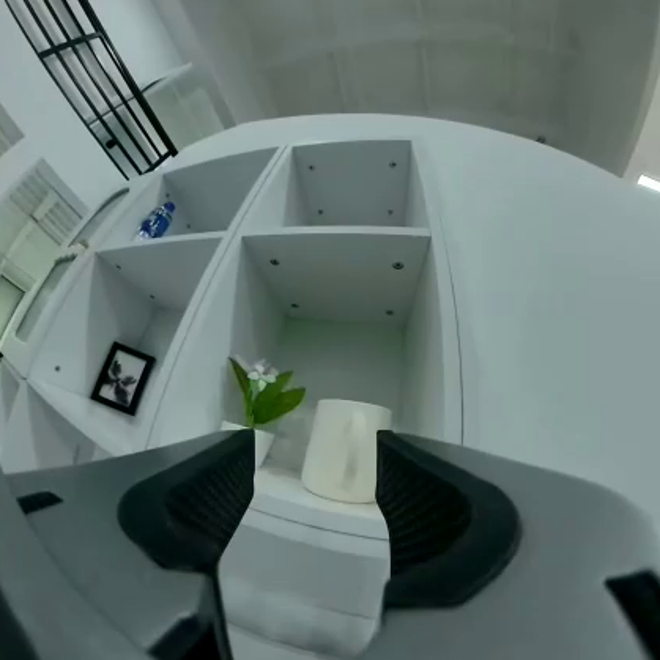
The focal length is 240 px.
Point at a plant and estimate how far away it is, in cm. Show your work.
Location: (259, 402)
Endpoints: (263, 363), (277, 419)
Apparent size = √((277 − 263)² + (419 − 363)²) = 58 px
True size ≈ 7.0 cm
Depth = focal length × true size / apparent size = 240 × 7.0 / 58 = 29.0 cm
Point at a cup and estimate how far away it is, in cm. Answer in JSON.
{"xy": [347, 449], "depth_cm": 18.4}
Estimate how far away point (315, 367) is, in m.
0.450
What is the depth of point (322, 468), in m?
0.186
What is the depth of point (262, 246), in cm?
33.7
